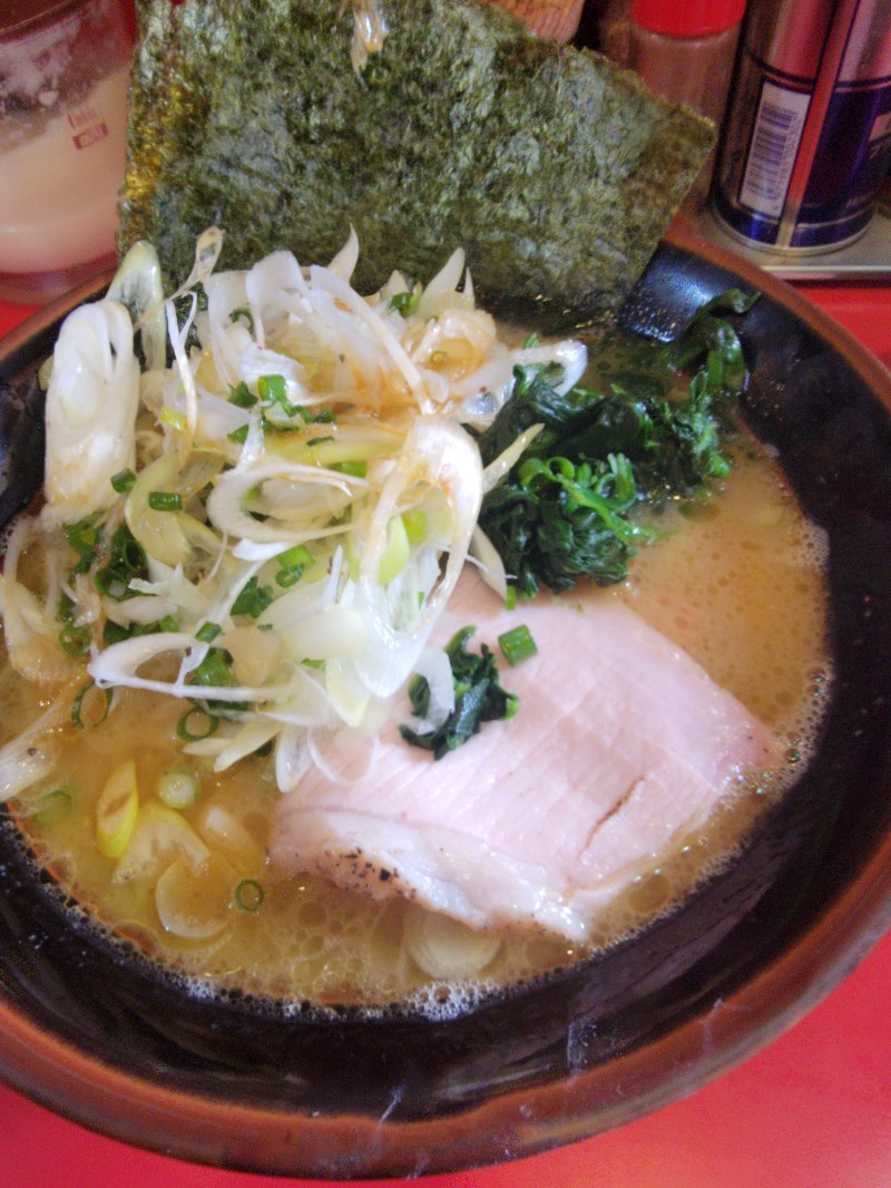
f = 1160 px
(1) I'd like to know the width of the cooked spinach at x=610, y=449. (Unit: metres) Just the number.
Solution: 0.047
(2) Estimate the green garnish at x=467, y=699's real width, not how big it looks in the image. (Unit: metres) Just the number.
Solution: 0.024
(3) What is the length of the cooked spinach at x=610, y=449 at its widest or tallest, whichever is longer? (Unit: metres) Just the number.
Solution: 0.086
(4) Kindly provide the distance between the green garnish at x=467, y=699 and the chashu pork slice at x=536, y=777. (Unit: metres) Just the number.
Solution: 0.021
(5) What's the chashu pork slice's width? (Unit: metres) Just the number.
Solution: 0.073
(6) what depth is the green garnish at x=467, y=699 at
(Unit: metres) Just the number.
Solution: 0.235
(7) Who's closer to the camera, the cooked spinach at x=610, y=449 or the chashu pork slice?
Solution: chashu pork slice
